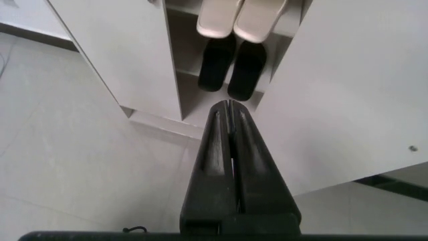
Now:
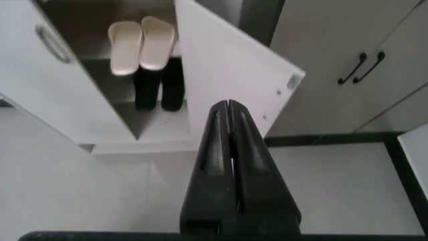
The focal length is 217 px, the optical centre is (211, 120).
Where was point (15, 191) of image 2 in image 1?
[49, 133]
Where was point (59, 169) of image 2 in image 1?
[95, 125]
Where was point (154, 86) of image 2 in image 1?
[225, 65]
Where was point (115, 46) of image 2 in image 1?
[208, 1]
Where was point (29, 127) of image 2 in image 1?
[79, 74]
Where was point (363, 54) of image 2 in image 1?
out of view
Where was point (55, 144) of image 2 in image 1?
[98, 98]
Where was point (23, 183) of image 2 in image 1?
[58, 127]
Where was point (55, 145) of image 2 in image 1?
[98, 99]
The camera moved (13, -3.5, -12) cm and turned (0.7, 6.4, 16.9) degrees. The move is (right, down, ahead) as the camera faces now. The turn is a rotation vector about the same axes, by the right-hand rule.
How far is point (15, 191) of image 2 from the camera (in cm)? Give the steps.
Same point in image 1: (49, 133)
Lens distortion: small
Without the rotation = (49, 133) rotated by (-0.7, -6.4, -16.9) degrees = (20, 192)
Shift in x = 20 - 15 = 5 px, too small to triangulate
Depth by eye ~ 97.9 cm
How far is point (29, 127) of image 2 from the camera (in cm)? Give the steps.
Same point in image 1: (79, 74)
Lens distortion: small
Without the rotation = (79, 74) rotated by (-0.7, -6.4, -16.9) degrees = (36, 120)
Shift in x = 36 - 29 = 7 px, too small to triangulate
Depth by eye ~ 110.2 cm
